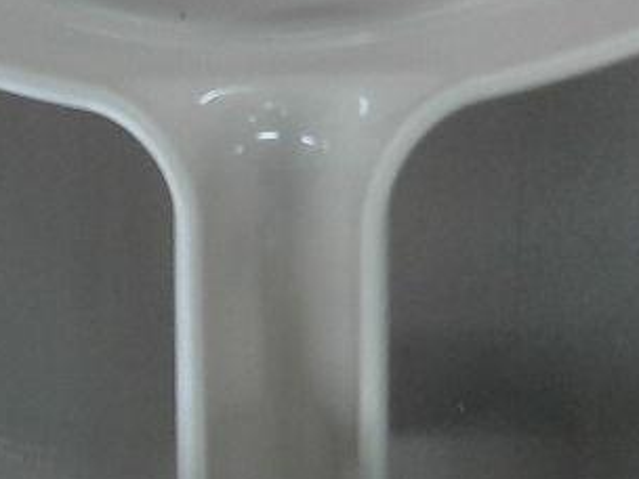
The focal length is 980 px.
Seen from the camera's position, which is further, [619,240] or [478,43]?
[619,240]

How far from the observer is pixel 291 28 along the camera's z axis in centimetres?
19.5

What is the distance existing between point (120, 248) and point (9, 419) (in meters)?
0.045

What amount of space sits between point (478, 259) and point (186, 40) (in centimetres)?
7.4

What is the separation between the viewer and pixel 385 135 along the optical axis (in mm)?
148

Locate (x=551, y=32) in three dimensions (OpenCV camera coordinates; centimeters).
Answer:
(3.6, -3.3, 16.5)

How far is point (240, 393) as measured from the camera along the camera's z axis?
0.152 m

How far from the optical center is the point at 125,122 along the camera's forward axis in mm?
145

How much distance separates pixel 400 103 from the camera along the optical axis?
0.490 feet

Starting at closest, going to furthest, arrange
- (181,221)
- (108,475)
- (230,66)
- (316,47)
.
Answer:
(181,221)
(230,66)
(316,47)
(108,475)

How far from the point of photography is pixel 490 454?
21.2 cm

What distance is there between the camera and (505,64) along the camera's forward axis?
151mm

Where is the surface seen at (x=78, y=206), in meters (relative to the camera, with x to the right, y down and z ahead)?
(-0.050, -0.007, 0.203)

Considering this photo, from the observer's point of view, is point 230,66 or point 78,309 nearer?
point 230,66

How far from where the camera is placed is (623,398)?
212 millimetres

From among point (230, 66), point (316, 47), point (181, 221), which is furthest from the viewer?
point (316, 47)

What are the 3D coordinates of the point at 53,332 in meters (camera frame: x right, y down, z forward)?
(-0.057, 0.020, 0.205)

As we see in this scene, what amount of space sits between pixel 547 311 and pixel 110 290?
9.1 cm

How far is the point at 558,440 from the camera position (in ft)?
0.697

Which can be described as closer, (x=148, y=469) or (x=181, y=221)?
(x=181, y=221)

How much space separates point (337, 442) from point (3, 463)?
0.092m

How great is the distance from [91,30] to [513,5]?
7.9cm
